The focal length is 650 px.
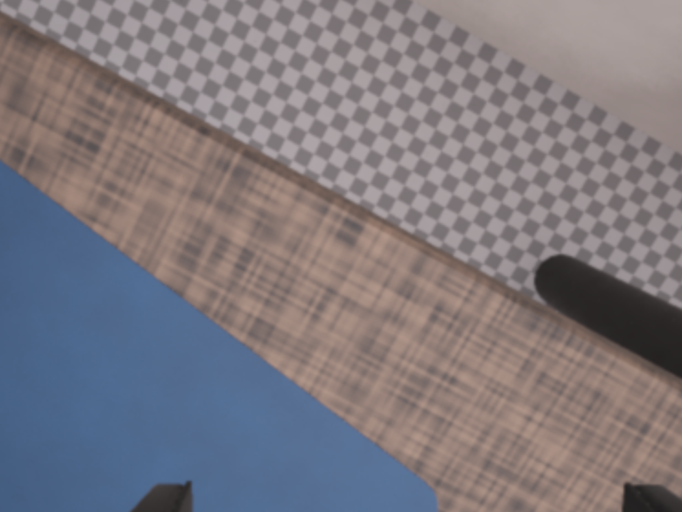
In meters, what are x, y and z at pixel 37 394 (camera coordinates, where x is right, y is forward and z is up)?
(-0.097, 0.206, -0.044)

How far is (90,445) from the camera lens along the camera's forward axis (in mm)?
209

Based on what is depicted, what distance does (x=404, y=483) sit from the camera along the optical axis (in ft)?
0.696

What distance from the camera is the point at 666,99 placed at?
0.861 m

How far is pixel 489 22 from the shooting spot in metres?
0.943

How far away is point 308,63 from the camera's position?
3.462ft

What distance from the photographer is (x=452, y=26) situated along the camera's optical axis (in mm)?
1047

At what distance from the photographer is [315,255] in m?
0.200

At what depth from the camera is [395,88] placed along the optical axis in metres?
1.063

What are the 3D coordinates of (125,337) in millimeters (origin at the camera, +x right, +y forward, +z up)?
(-68, 203, -26)

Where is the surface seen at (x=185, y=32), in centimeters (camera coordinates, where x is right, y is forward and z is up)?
(-25.3, 104.5, 36.3)

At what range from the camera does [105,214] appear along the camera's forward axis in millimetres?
197
